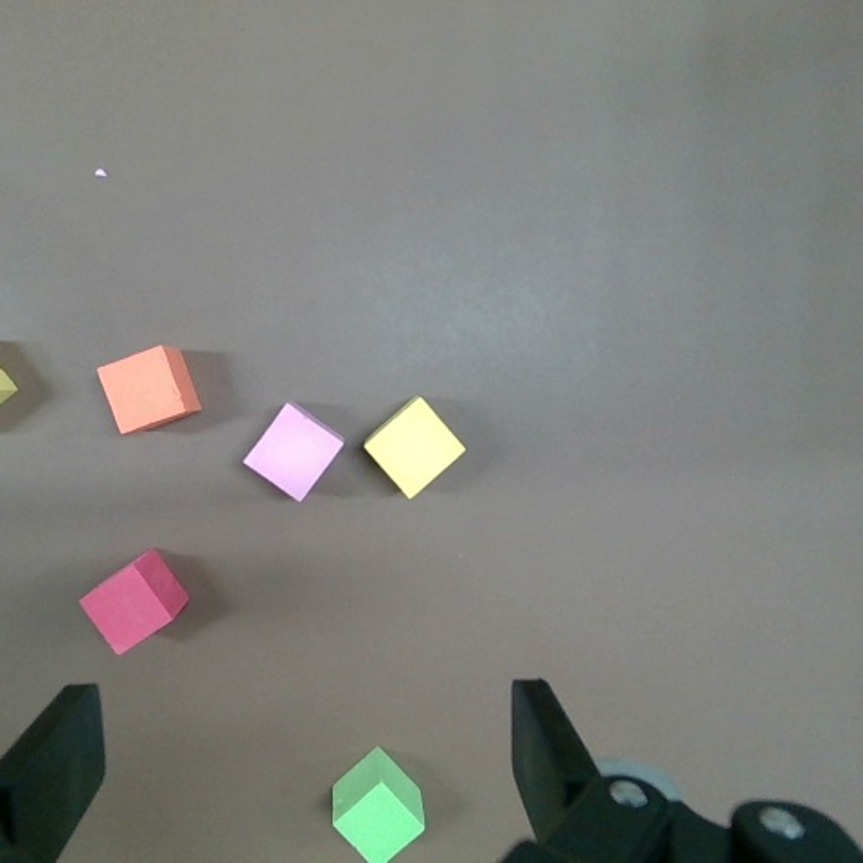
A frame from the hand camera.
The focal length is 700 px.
In the picture, would the pink block at (141,597) be moved right or left to get to the purple block at (292,453)?

Right

Based on the image, is the pink block at (141,597) less than 2.4 inches across?

No

In the frame, which way do you look from the purple block at (292,453) to find the pink block at (141,597): down or up?

Down

Quick check: is the purple block at (292,453) less than 1 inch wide?

No

